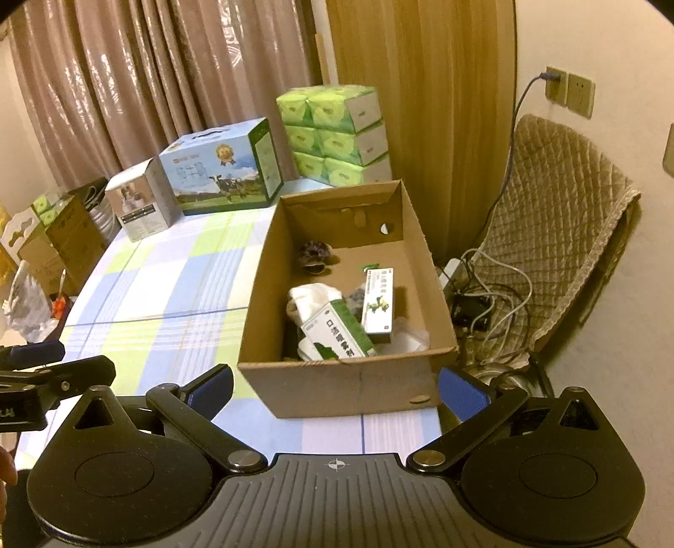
Which would be less likely to stick out past the edges of a small coaster if placed on it, the blue milk box at (223, 168) or the small white box at (378, 305)?
the small white box
Hit the blue milk box at (223, 168) from its right side, as seen in the image: would it move toward the picture's middle?
no
Shooting from very close at one fixed distance, which of the small white box at (378, 305) or the blue milk box at (223, 168) would need more photos stitched together to cover all of it?
the blue milk box
